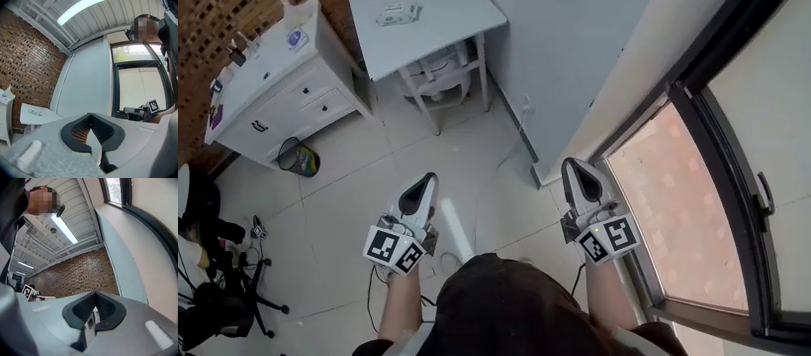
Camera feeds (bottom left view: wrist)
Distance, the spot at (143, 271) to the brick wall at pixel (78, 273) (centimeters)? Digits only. 190.5
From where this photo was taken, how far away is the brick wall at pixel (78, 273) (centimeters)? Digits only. 194.4
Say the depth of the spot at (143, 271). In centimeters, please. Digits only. 16.3
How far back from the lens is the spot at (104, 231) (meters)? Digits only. 0.943
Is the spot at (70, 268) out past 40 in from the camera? yes
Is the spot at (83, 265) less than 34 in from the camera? no
